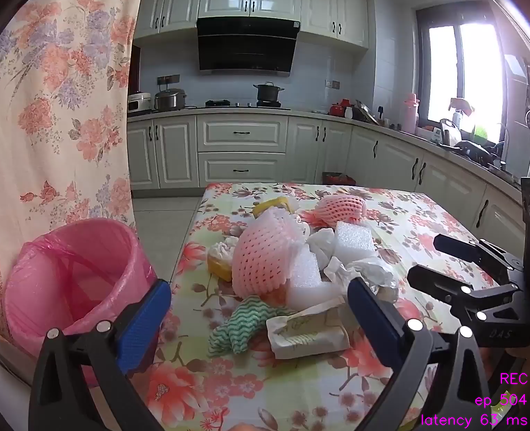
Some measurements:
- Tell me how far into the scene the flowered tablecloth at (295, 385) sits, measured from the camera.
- Roughly 16.5 cm.
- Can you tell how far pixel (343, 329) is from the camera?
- Roughly 20.3 cm.
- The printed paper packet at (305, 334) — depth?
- Roughly 19.2 cm from the viewpoint.
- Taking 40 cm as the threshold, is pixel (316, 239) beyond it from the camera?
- no
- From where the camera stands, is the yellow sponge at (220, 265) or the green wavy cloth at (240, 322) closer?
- The green wavy cloth.
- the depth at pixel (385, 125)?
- That's 159.7 cm.
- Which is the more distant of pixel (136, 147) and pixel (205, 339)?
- Pixel (136, 147) is deeper.
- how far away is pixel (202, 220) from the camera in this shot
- About 41.7 cm.
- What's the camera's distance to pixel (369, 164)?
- Roughly 146.0 cm.
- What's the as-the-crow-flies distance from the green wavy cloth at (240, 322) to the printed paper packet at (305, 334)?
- Around 6.9 cm.
